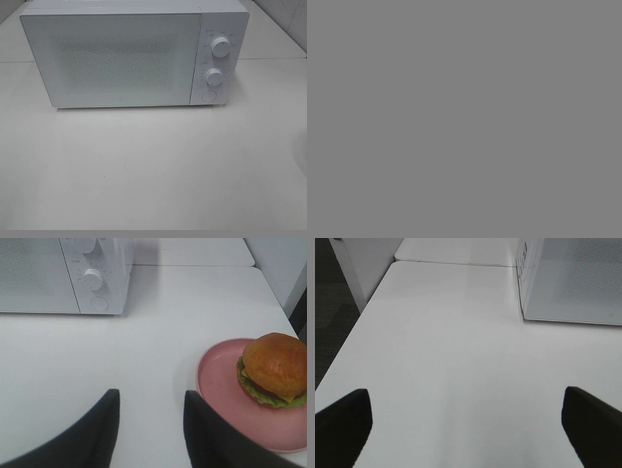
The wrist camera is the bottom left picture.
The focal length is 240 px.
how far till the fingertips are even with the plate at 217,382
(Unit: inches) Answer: about 10.3 inches
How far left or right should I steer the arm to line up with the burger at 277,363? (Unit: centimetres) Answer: 17.5 centimetres right
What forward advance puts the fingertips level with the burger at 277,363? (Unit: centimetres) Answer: about 19.9 centimetres
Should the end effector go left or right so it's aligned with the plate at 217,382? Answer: right
